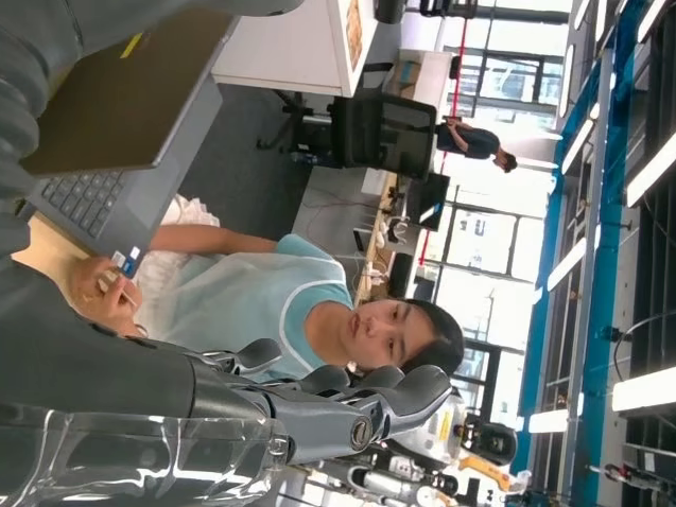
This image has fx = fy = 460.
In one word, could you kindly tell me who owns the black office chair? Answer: Unknown
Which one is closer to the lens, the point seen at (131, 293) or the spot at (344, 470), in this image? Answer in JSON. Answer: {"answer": "point seen at (131, 293)"}
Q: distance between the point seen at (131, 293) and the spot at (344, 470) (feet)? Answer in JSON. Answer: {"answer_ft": 5.3}
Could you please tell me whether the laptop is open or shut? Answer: It is open.
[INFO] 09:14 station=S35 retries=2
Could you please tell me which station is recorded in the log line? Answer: Station S35.
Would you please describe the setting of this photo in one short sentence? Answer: It is an indoor office or workshop with large windows, desks and bright ceiling lights.
